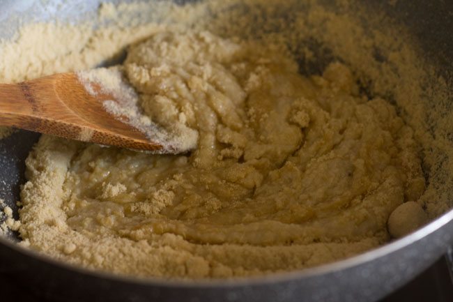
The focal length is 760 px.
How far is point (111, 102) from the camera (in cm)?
43.2
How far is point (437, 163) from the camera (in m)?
0.41
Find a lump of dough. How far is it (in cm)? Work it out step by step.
Position in the image: (406, 219)
Endpoints: (388, 231), (422, 208)
Apparent span = √((422 − 388)² + (231 − 208)²) = 41 px
True span ≈ 2.0 cm
Distance from the camera = focal length × true span ÷ apparent span = 760 × 2.0 ÷ 41 = 37.1 cm
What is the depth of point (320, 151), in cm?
42.1
